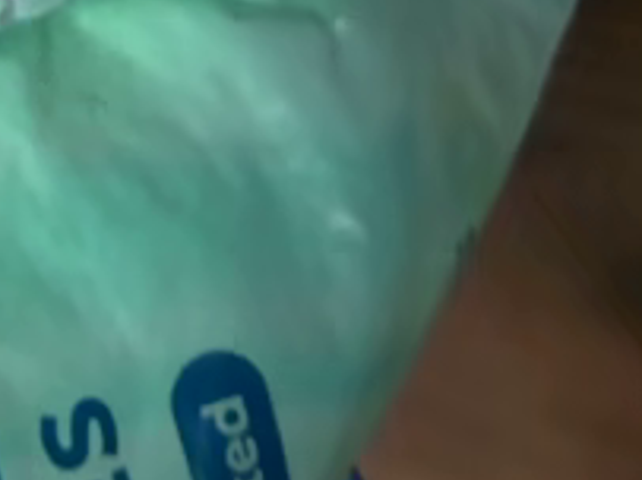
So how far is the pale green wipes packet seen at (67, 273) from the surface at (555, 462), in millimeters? About 231 millimeters, straight-line.
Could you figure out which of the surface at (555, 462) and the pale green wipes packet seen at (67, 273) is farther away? Probably the surface at (555, 462).
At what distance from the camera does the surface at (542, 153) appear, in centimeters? Close to 30.4 centimeters.
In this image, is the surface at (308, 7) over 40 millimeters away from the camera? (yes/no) yes
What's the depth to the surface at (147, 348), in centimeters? That's 7.1 centimeters.
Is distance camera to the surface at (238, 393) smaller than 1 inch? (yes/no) no
